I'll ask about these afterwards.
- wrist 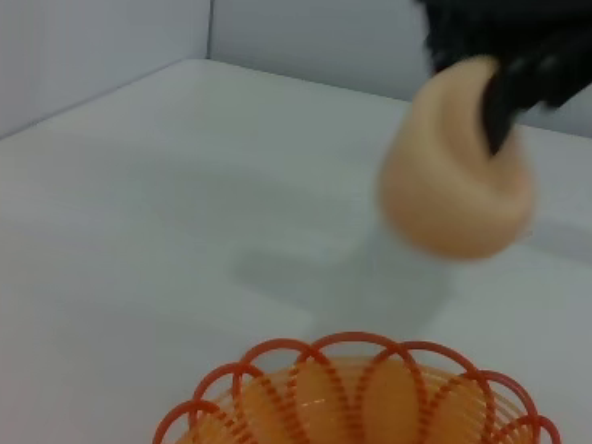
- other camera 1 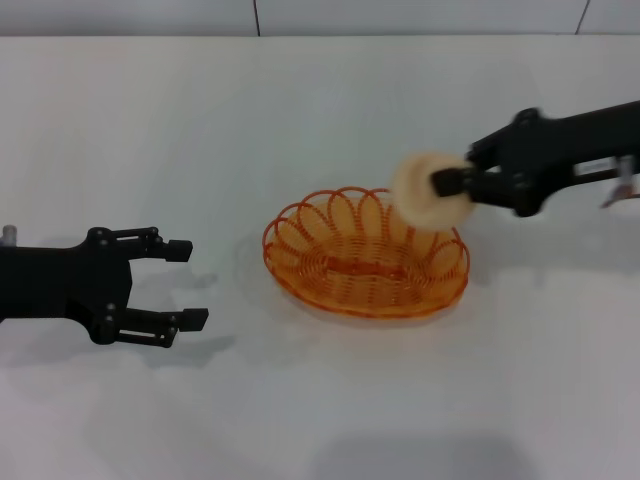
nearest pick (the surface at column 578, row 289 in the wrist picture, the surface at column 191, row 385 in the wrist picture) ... The surface at column 191, row 385 in the wrist picture
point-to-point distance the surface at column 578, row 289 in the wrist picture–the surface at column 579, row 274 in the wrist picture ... 23 millimetres
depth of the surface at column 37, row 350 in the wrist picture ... 476 millimetres
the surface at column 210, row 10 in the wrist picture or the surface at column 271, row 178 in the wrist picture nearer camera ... The surface at column 271, row 178 in the wrist picture
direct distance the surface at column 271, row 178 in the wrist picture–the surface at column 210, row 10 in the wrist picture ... 323 millimetres
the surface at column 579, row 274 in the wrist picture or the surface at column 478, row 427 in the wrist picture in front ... The surface at column 478, row 427 in the wrist picture
